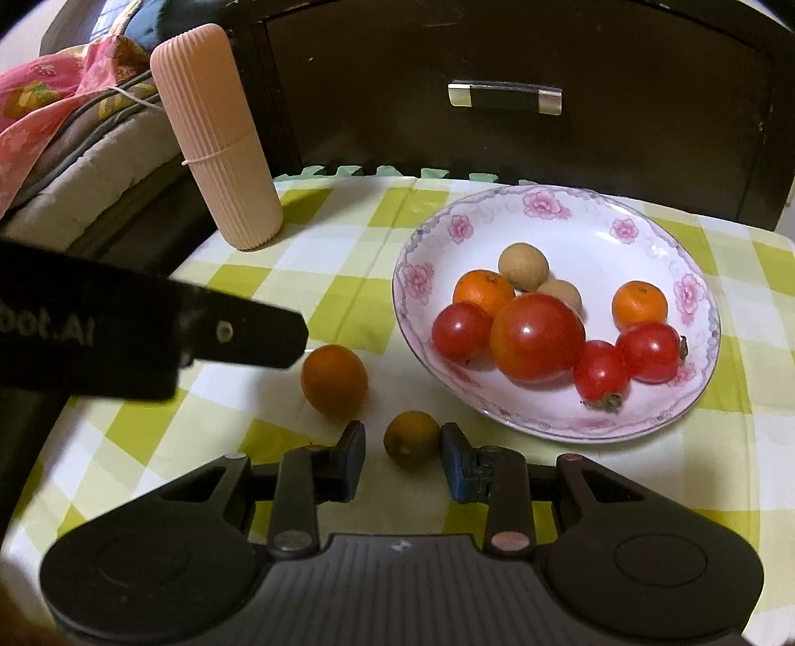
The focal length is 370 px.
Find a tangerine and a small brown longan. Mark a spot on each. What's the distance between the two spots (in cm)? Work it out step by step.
Tangerine: at (334, 380), depth ≈ 16.4 cm
Small brown longan: at (413, 438), depth ≈ 14.6 cm
Gap across the image ≈ 4.1 cm
Depth gap = 16.4 - 14.6 = 1.8 cm
Straight-line distance = √(gap across the image² + depth gap²) = √(4.1² + 1.8²) = 4.5 cm
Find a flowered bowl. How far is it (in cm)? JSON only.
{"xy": [547, 199], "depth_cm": 22.5}
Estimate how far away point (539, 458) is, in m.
0.15
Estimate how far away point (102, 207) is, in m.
0.22
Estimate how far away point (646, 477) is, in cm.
13.5
